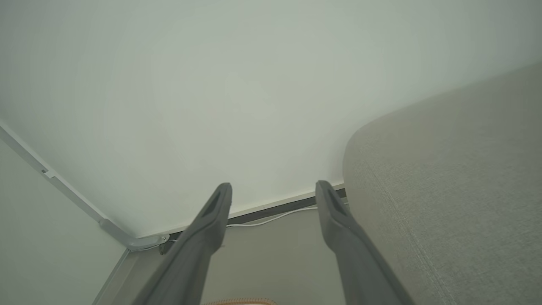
How far from the camera would you say the seat at x=445, y=181 is?
A) 364 millimeters
B) 174 millimeters
C) 252 millimeters
Answer: C) 252 millimeters
Distance of the spot at x=449, y=148 from the lens?
A) 136 millimeters
B) 285 millimeters
Answer: B) 285 millimeters
What depth would a depth sensor at the camera report for the spot at x=73, y=267?
A) 721 millimeters
B) 1197 millimeters
Answer: A) 721 millimeters
1000 millimeters: is the spot at x=101, y=37 farther than that from the camera?
A) Yes
B) No
Answer: B) No
